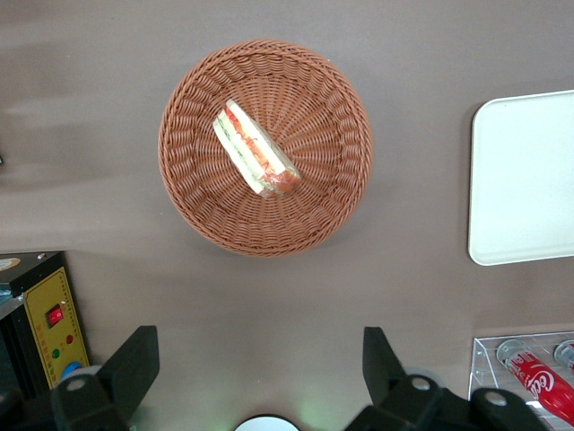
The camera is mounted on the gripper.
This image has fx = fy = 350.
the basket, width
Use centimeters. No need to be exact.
~29 centimetres

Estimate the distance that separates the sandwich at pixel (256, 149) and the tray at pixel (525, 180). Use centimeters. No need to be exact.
~43 centimetres

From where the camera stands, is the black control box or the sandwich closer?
the sandwich

